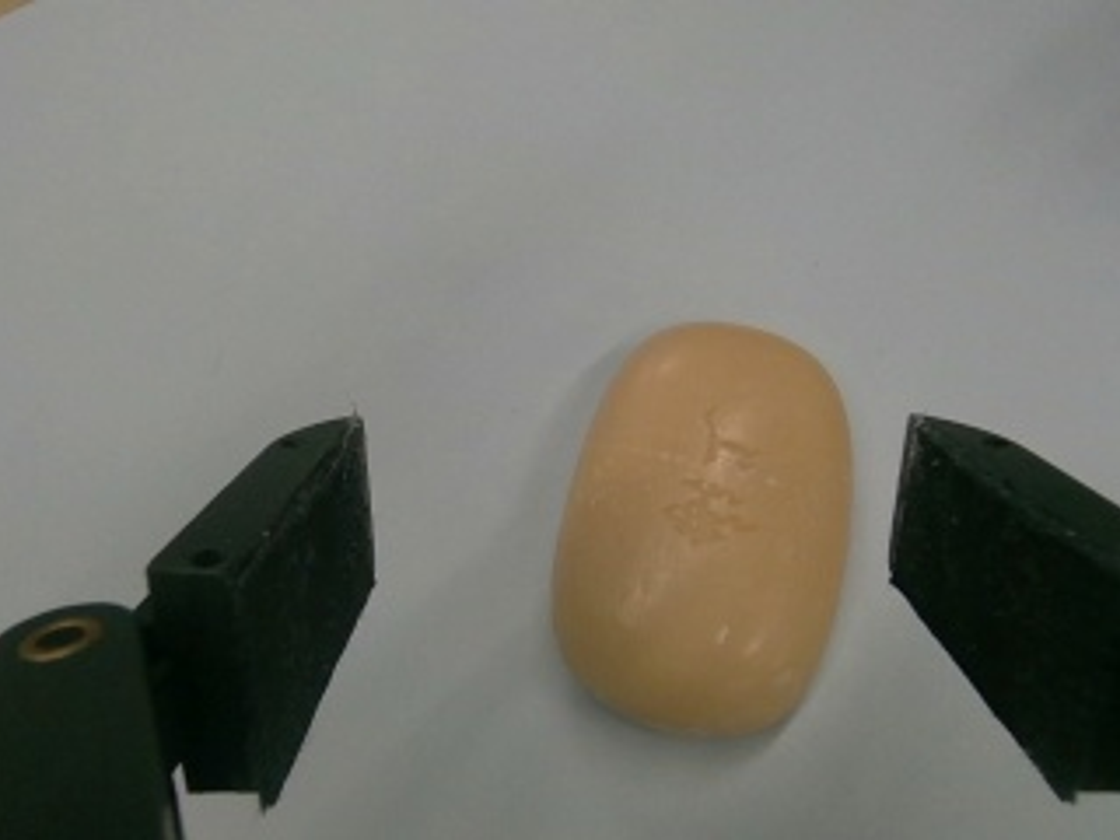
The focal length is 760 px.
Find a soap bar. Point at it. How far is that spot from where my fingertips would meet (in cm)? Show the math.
Where the fingertips would meet: pixel (618, 470), depth ≈ 11.4 cm
Soap bar: pixel (705, 526), depth ≈ 14.7 cm
Ahead = object depth − fingertip depth = 14.7 − 11.4 = 3.3 cm
Right of the fingertips ≈ 2.0 cm
Down from the fingertips ≈ 1.3 cm
Total distance = √(ahead² + right² + down²) = √(3.3² + 2.0² + 1.3²) = 4.1 cm
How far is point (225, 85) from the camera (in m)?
0.25
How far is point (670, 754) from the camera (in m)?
0.15
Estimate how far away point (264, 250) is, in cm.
21.8
